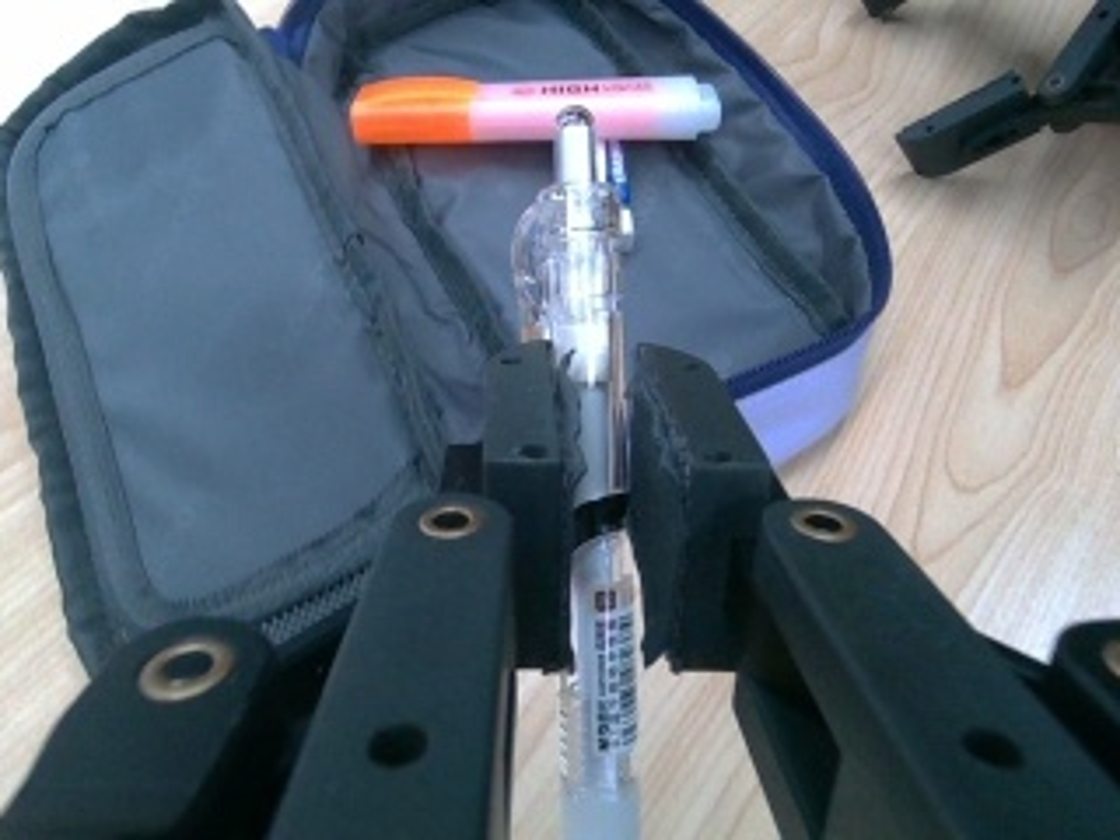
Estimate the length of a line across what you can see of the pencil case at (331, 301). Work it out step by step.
Physical size ≈ 25.2 cm
Edge pixels: (17, 368), (863, 189)
Apparent size = sqrt((863 - 17)^2 + (368 - 189)^2) = 865 px
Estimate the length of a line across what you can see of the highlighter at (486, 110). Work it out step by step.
Physical size ≈ 12.0 cm
Edge pixels: (351, 110), (719, 110)
Apparent size = 719 - 351 = 368 px
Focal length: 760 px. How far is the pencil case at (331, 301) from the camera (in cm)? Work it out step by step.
Depth = focal length * physical size / apparent size = 760 * 25.2 / 865 = 22.1 cm
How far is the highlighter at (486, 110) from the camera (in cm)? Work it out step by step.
Depth = focal length * physical size / apparent size = 760 * 12.0 / 368 = 24.8 cm
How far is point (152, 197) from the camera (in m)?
0.223
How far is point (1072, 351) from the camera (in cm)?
24.3
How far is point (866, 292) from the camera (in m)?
0.213
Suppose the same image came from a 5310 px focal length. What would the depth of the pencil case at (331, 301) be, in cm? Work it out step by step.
Depth = focal length * physical size / apparent size = 5310 * 25.2 / 865 = 154.7 cm
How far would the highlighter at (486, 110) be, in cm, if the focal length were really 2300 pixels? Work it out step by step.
Depth = focal length * physical size / apparent size = 2300 * 12.0 / 368 = 75.0 cm
